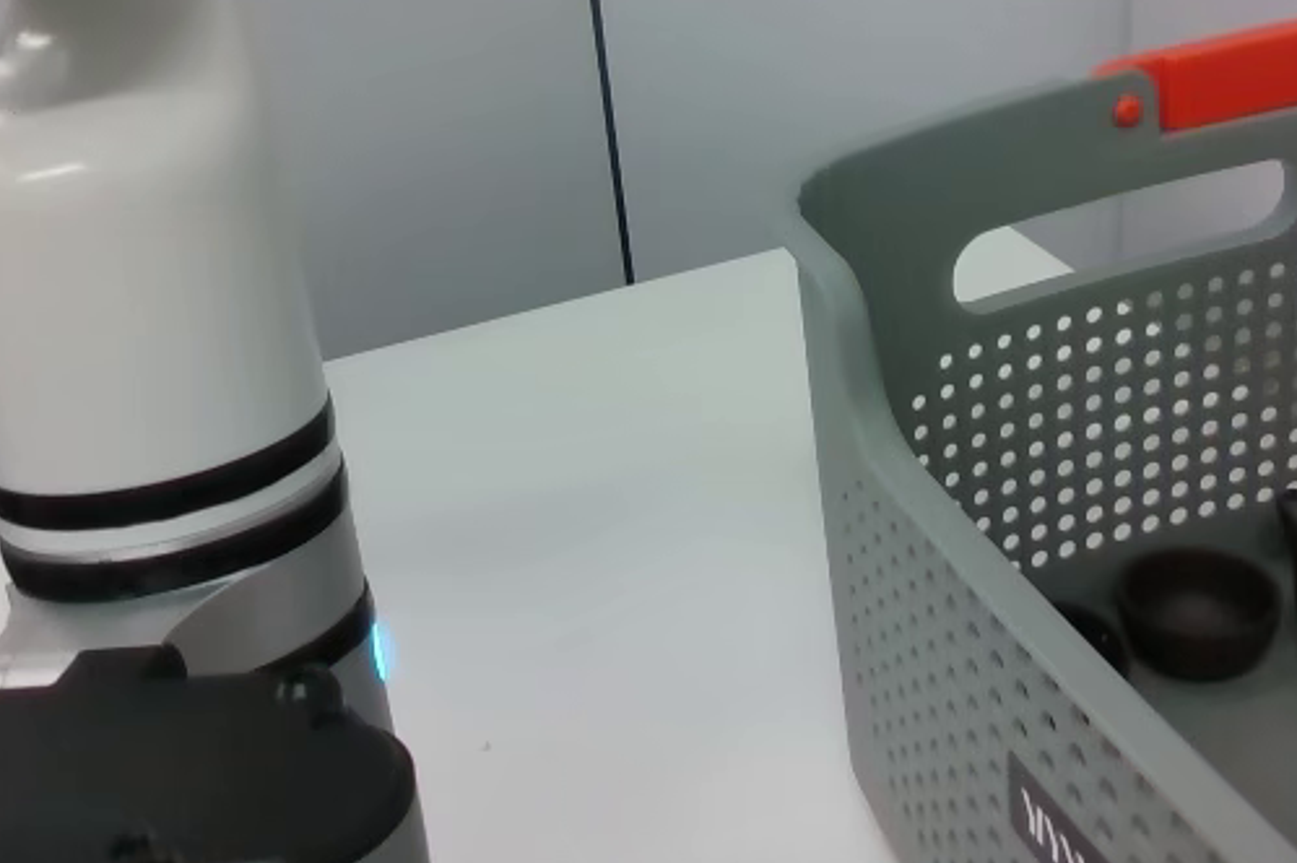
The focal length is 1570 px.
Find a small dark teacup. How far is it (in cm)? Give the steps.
Pixel: (1191, 606)
Edges: (1198, 547), (1198, 682)
Apparent span = 682 - 547 = 135 px
Physical span: about 4.4 cm
Depth = focal length * physical span / apparent span = 1570 * 4.4 / 135 = 51.2 cm
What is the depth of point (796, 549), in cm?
58.8
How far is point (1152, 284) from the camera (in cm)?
47.8
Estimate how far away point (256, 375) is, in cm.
30.4
